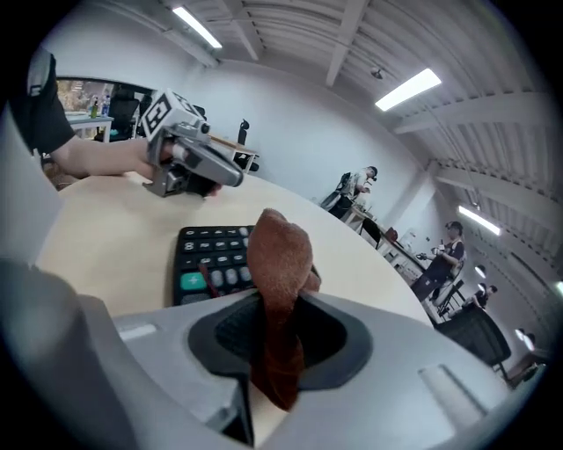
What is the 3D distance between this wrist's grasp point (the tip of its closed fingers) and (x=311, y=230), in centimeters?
32.5

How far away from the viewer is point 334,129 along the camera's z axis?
7.918 ft

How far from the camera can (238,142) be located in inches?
91.00

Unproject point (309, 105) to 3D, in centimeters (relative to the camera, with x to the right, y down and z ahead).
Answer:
(58.6, -257.2, 225.5)

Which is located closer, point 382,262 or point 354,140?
point 382,262

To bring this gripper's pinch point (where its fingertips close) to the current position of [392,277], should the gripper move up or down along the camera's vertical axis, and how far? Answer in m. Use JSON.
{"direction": "down", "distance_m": 0.155}

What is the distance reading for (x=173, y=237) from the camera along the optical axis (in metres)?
0.158

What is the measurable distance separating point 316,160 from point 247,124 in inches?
64.45

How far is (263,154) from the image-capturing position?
9.380 feet

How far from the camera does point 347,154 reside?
2.593 meters

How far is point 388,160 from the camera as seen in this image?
2.455 m

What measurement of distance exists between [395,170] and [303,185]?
231.9 cm

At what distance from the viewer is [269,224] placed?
8.8 centimetres

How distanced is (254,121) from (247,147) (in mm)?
615

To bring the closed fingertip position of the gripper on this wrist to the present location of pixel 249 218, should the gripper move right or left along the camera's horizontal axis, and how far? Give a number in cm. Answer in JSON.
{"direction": "left", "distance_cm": 6.7}

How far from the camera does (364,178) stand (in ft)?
6.828

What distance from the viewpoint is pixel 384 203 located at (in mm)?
2885

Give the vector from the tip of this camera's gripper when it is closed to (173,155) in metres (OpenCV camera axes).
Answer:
(-0.155, -0.157, 0.047)

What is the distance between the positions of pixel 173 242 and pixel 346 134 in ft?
11.130

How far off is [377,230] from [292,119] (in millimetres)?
2749

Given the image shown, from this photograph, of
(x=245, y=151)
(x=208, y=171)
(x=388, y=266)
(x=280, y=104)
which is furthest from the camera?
(x=280, y=104)

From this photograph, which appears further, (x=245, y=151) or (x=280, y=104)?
(x=280, y=104)

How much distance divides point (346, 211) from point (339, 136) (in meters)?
1.676

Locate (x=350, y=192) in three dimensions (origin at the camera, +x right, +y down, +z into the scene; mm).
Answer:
(1244, -577, 2226)

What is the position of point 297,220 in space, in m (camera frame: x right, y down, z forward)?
(0.051, -0.015, 0.422)

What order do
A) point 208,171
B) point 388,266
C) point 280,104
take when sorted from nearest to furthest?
1. point 208,171
2. point 388,266
3. point 280,104
